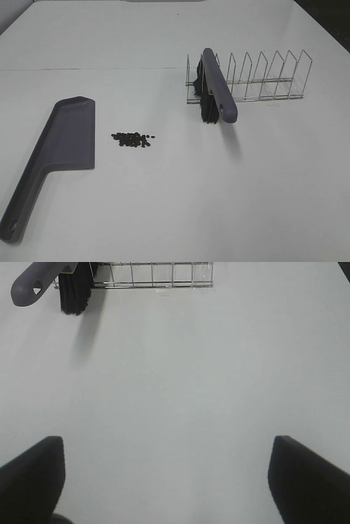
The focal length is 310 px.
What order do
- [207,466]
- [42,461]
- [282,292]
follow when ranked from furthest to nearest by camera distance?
[282,292], [207,466], [42,461]

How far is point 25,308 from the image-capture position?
53.8 centimetres

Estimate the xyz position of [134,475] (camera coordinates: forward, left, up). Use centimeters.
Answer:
(35.9, 4.7, -9.5)

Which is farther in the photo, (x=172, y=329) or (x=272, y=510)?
(x=172, y=329)

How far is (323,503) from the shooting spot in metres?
0.088

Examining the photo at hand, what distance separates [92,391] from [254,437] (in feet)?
0.740

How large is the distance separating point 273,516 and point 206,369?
210 mm

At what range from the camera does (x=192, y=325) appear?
0.510m

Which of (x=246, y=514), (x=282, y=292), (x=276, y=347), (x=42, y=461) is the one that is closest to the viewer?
(x=42, y=461)

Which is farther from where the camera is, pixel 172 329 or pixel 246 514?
pixel 172 329

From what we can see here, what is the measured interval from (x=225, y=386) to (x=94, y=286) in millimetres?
329

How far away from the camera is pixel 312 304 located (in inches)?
21.23

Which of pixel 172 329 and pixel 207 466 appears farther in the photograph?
pixel 172 329

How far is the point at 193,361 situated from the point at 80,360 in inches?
6.77

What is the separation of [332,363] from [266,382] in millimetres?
106

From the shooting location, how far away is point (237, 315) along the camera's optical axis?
52.5cm

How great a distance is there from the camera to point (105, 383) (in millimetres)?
437

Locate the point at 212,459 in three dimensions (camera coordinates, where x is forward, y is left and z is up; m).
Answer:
(0.370, -0.044, -0.078)

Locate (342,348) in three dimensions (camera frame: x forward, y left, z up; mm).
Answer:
(477, -255, 69)

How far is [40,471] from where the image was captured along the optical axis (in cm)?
9.8

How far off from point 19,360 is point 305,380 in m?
0.422

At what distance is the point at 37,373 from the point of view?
17.65 inches

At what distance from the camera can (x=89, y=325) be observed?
0.510m
